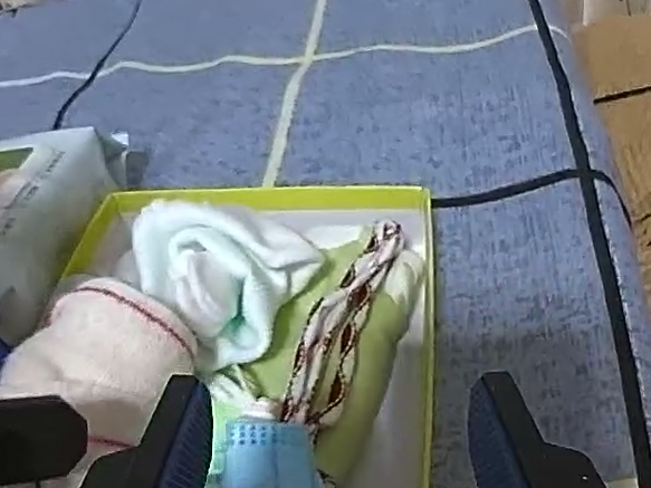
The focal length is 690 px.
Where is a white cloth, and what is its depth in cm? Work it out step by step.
Location: (222, 268)
Opposite edges: (133, 224), (276, 314)
Apparent size = √((276 - 133)² + (314 - 224)²) = 169 px
True size ≈ 6.1 cm
Depth = focal length × true size / apparent size = 690 × 6.1 / 169 = 24.9 cm
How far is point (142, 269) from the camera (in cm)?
23.4
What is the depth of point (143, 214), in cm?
24.1
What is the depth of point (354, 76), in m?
0.430
